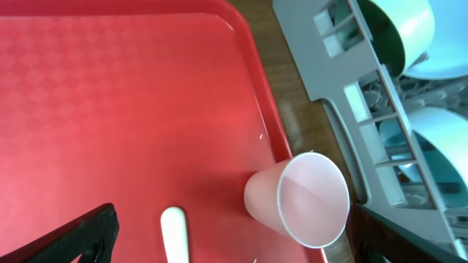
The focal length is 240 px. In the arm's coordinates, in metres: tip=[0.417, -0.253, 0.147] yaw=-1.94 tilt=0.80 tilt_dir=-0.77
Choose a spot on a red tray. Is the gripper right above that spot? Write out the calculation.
Red tray: pixel (142, 128)
Where the gripper would land: (175, 203)
Gap right in the picture ~ -0.039 m
Gap up in the picture ~ 0.072 m
Picture right, in the arm's axes = (cos(yaw), sin(yaw)) = (cos(-1.94), sin(-1.94)) = (-0.361, -0.933)
Picture up, in the arm's axes = (-sin(yaw), cos(yaw)) = (0.933, -0.361)
Move = gap right * picture right + gap up * picture up = -0.039 * (-0.361, -0.933) + 0.072 * (0.933, -0.361) = (0.081, 0.010) m
Target = tip + move = (0.417, -0.253) + (0.081, 0.010) = (0.498, -0.243) m
Distance to move = sqrt(0.081**2 + 0.010**2) = 0.082 m
Lined up (within 0.02 m)? 0.082 >= 0.02, so no
